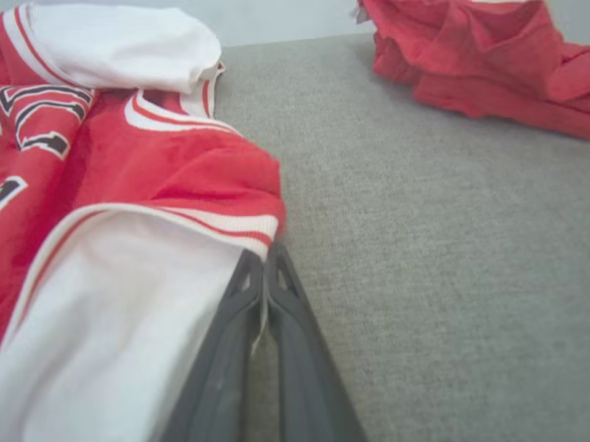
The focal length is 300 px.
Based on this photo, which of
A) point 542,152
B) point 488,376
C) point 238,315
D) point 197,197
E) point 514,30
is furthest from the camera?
point 542,152

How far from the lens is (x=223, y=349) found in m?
0.06

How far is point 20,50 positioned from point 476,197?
10.57 inches

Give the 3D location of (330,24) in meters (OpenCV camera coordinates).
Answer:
(0.050, -0.281, 0.454)

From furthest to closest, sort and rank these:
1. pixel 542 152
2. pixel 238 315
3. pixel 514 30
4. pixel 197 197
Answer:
pixel 542 152, pixel 514 30, pixel 197 197, pixel 238 315

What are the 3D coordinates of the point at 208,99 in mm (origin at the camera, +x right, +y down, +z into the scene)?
(-54, -76, 192)

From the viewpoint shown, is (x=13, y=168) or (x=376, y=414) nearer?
(x=376, y=414)

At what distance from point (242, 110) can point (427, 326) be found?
0.16 m

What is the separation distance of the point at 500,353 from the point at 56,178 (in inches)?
7.47

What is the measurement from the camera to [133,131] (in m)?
0.15

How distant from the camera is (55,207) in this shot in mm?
128

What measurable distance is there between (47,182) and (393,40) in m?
0.20

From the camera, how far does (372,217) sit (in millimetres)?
138

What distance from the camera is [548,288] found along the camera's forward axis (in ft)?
0.38

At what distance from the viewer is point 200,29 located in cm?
18.5

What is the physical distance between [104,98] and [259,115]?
95mm

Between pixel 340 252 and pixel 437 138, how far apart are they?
0.10 metres

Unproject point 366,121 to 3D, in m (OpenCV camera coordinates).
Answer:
(0.042, -0.059, 0.186)

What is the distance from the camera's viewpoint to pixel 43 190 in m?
0.12

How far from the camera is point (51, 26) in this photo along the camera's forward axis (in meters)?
0.17

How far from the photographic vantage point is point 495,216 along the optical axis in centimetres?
13.9

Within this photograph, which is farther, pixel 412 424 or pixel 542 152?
pixel 542 152

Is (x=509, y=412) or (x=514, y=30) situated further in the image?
(x=514, y=30)
